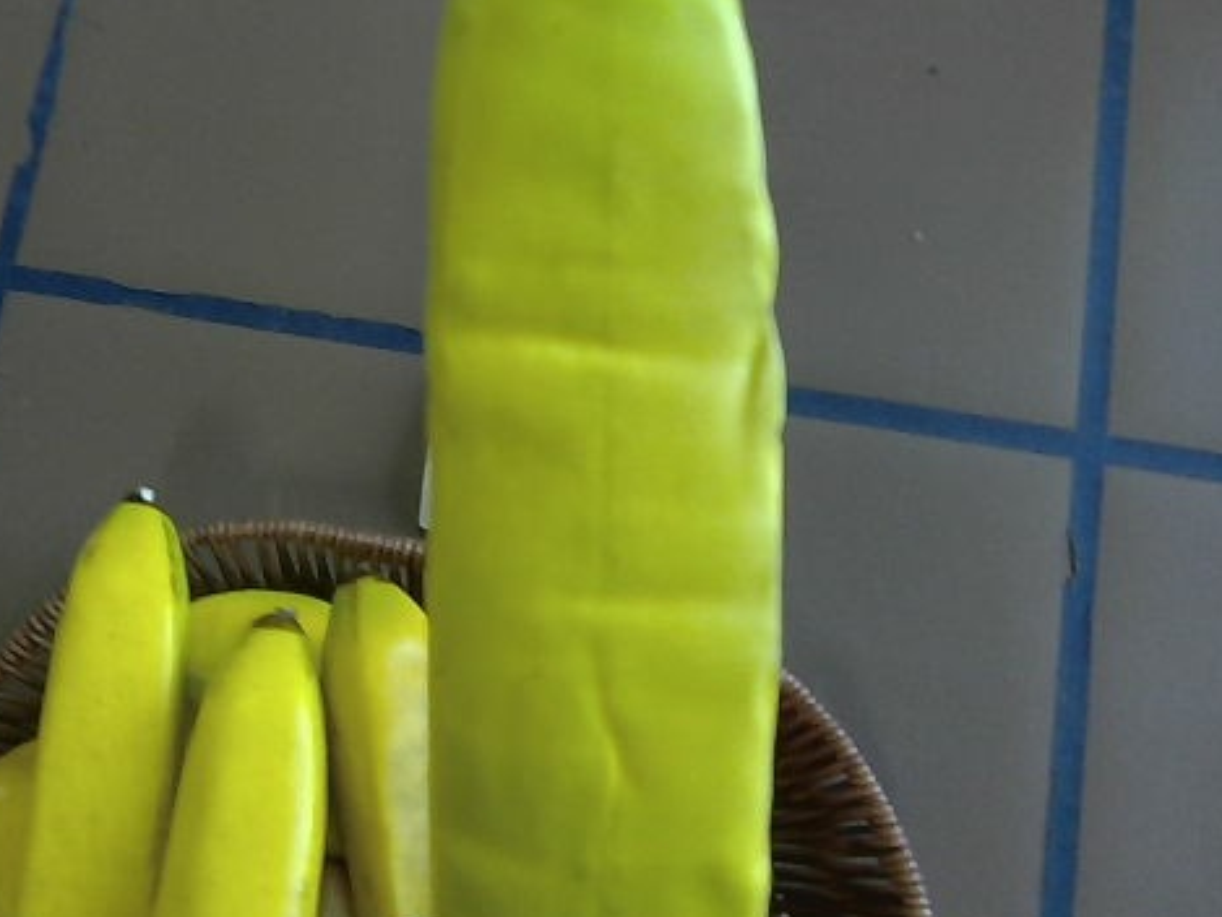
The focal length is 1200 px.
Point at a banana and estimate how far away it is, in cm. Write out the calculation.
Pixel: (248, 816)
Edges: (178, 788), (325, 809)
Span in pixels = sqrt((325 - 178)^2 + (809 - 788)^2) = 148 px
True span ≈ 3.9 cm
Depth = focal length * true span / span in pixels = 1200 * 3.9 / 148 = 31.6 cm
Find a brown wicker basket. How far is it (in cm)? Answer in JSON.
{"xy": [845, 876], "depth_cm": 35.9}
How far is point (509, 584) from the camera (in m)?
0.105
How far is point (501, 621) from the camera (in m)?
0.105
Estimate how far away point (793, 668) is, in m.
0.404
